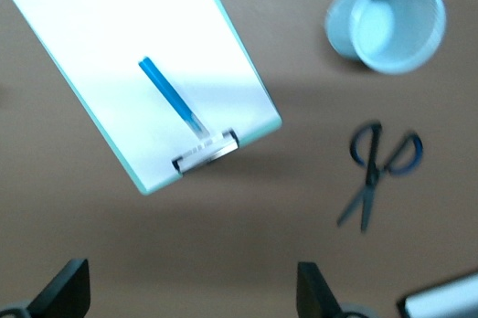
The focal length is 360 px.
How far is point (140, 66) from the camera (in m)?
0.443
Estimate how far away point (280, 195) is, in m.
0.502
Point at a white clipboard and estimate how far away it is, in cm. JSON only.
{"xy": [108, 14], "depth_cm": 43.6}
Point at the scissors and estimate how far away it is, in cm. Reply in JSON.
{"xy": [375, 170], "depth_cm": 48.8}
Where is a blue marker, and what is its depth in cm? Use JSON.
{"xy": [171, 96], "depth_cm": 45.0}
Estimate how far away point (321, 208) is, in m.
0.507
